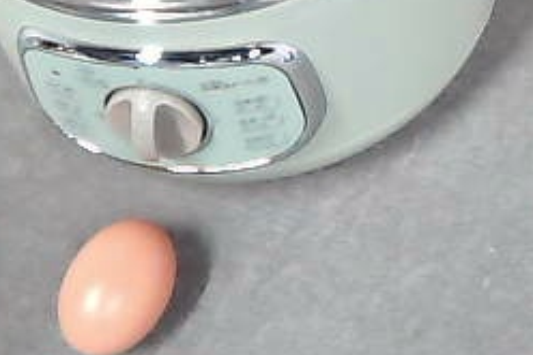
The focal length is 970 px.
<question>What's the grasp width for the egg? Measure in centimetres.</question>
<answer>4.3 cm</answer>
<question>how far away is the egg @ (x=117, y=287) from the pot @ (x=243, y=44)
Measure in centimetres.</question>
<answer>11.8 cm</answer>
